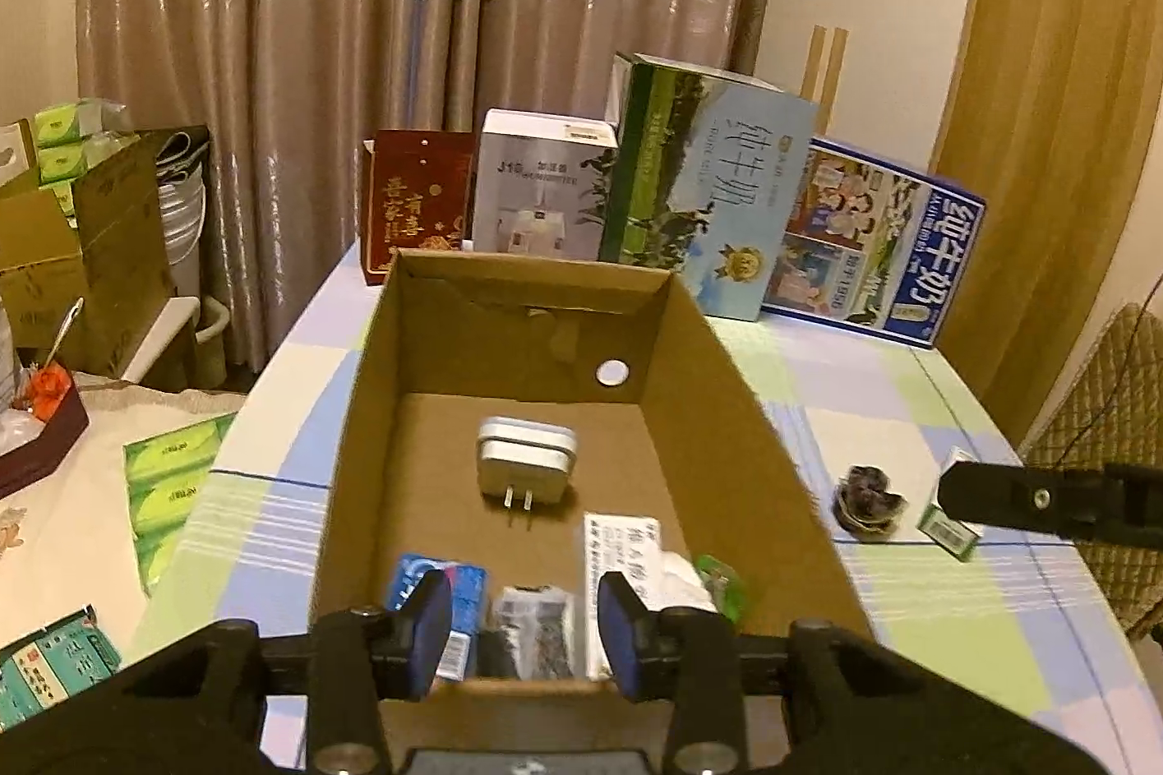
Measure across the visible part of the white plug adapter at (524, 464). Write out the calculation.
True size ≈ 6.1 cm
Opposite edges: (476, 456), (572, 473)
Size in pixels = sqrt((572 - 476)^2 + (473 - 456)^2) = 97 px
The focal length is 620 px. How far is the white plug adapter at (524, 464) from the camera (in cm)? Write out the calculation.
Distance from the camera = focal length * true size / size in pixels = 620 * 6.1 / 97 = 39.0 cm
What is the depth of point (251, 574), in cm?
34.6
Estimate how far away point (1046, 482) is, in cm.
13.3
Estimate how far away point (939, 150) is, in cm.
63.0
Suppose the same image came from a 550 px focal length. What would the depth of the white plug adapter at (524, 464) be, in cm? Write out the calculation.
Distance from the camera = focal length * true size / size in pixels = 550 * 6.1 / 97 = 34.6 cm
